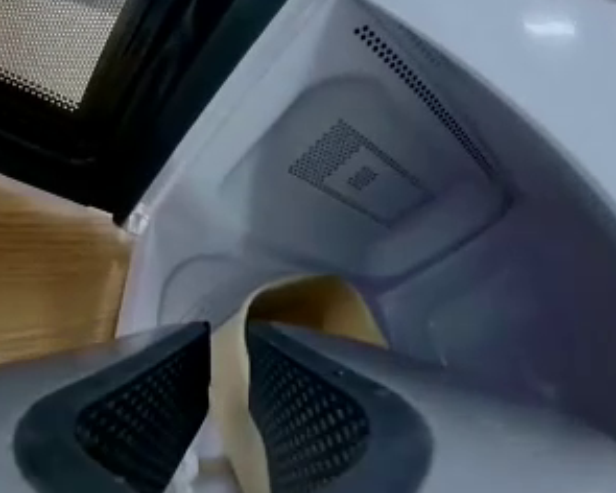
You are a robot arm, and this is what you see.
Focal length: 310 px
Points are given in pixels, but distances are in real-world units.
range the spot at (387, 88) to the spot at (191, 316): 16 cm.
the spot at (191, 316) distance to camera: 18 cm.
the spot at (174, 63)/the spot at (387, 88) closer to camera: The spot at (174, 63).
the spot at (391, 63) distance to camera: 14 cm.
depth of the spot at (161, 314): 17 cm.
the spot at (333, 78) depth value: 14 cm.
